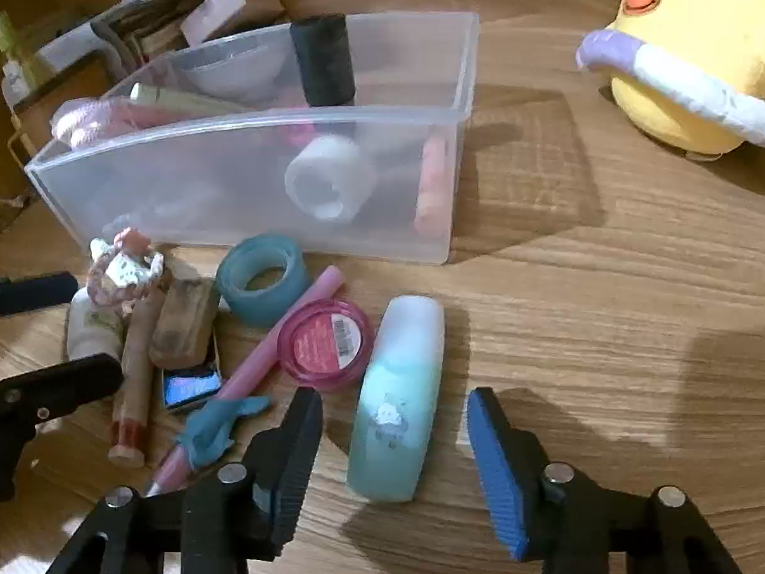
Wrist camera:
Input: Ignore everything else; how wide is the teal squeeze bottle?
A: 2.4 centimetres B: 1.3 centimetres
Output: A: 2.4 centimetres
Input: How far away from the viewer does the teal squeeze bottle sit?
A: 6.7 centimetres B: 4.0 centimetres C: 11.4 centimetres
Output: C: 11.4 centimetres
